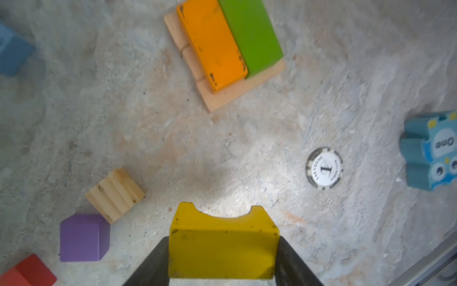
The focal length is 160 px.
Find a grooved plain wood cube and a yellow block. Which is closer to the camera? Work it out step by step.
Grooved plain wood cube: at (116, 194), depth ≈ 12.7 cm
Yellow block: at (218, 247), depth ≈ 8.2 cm
Compare the depths: 8.2 < 12.7
Closer to the camera: yellow block
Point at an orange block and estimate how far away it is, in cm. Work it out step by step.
Pixel: (202, 19)
Opposite edges: (194, 49), (231, 32)
Apparent span = √((231 - 194)² + (49 - 32)²) = 41 px
True span ≈ 2.9 cm
Depth = focal length · true span / apparent span = 160 · 2.9 / 41 = 11.3 cm
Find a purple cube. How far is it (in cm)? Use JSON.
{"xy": [84, 229], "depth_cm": 12.5}
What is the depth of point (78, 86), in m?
0.130
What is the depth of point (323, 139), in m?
0.162
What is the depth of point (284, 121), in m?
0.155
